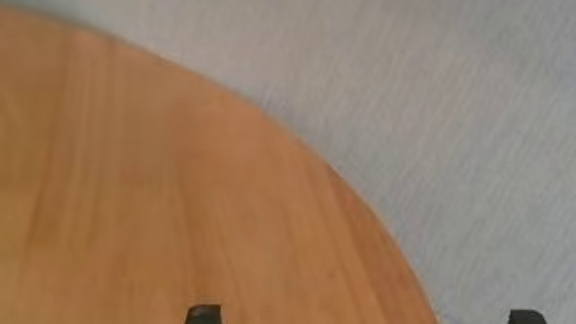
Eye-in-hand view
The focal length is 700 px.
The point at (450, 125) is 4.9 centimeters above the table.
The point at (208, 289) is 0.0 centimeters above the table.
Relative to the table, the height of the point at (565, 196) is 3.4 centimeters.
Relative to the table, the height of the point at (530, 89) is 10.1 centimeters.
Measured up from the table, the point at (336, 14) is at 9.4 centimeters.
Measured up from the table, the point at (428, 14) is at 12.2 centimeters.
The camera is 25.4 centimeters above the table.
